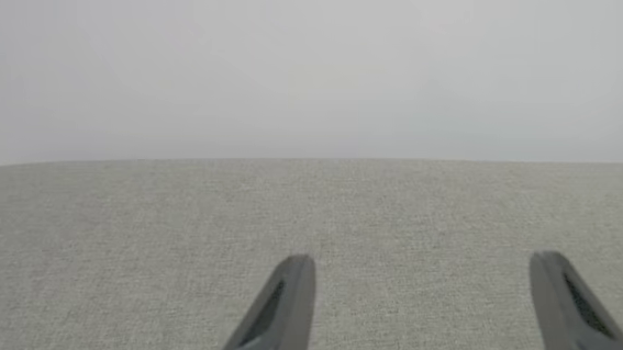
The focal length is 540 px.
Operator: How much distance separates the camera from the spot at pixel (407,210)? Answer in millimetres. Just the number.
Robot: 360
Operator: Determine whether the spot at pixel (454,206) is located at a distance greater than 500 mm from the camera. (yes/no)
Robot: No.
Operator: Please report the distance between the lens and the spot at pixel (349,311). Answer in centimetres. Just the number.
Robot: 27.8
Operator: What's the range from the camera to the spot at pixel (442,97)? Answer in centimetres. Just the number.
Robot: 56.5
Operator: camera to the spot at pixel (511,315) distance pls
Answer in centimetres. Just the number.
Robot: 26.4
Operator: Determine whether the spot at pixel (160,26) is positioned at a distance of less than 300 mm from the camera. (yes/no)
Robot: No.
